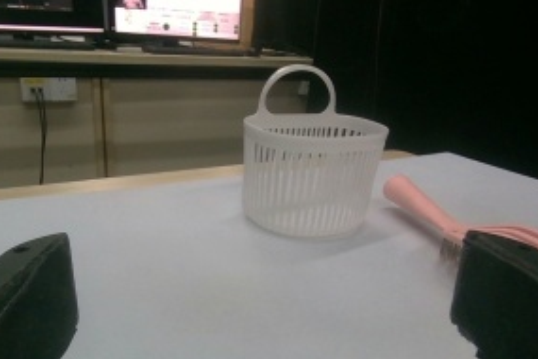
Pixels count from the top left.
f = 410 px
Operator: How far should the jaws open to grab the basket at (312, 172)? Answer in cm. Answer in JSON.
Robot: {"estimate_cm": 12.0}
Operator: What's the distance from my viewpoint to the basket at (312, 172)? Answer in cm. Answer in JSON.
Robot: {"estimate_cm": 33.9}
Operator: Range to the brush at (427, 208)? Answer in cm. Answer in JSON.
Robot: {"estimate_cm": 39.2}
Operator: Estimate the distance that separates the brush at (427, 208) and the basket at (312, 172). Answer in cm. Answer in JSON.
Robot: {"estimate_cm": 13.6}
